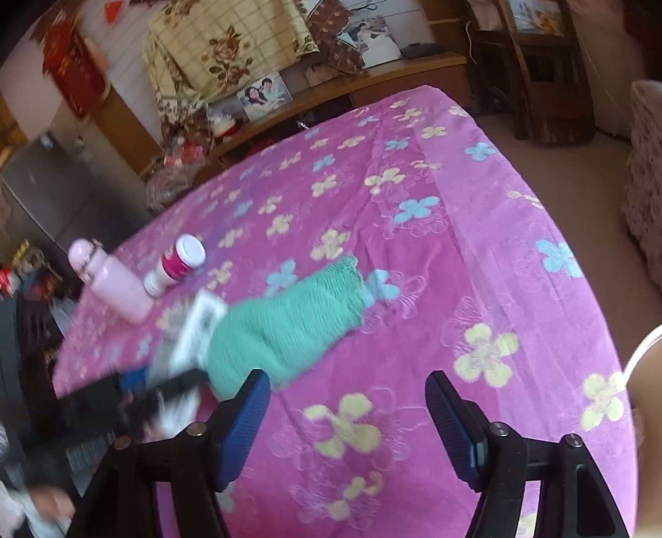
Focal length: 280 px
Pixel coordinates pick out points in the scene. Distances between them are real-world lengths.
How far would I have to move to get from the spot at pixel (529, 238) to the spot at pixel (204, 440) in a straight line?
They're about 22 cm apart.
6.4 cm — is the spot at pixel (445, 478) closer than that to the camera? Answer yes or no.
no
At what distance from the camera does the spot at pixel (529, 238) appear?
I'd estimate 17 cm.
Straight-line distance, the spot at pixel (377, 257) to the spot at pixel (278, 433)?
Around 15 cm.
Between the spot at pixel (445, 478) and the spot at pixel (529, 105), how far is it?
About 123 cm, straight-line.
closer one? the spot at pixel (529, 105) / the spot at pixel (377, 257)
That's the spot at pixel (377, 257).
camera to the spot at pixel (244, 340) distance pls
The spot at pixel (244, 340) sits about 18 cm away.
